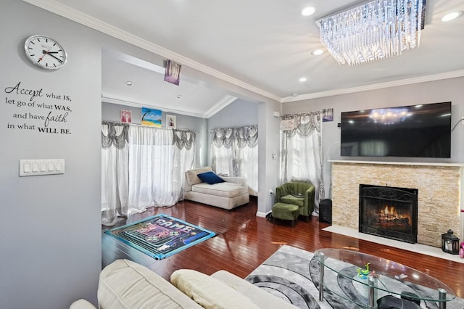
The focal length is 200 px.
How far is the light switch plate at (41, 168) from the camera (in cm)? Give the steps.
Opposite edges: (18, 168), (64, 167)
Physical size ≈ 35.7 cm
Size in pixels = sqrt((64 - 18)^2 + (168 - 167)^2) = 46 px
Distance = focal length * physical size / size in pixels = 200 * 35.7 / 46 = 155.2 cm
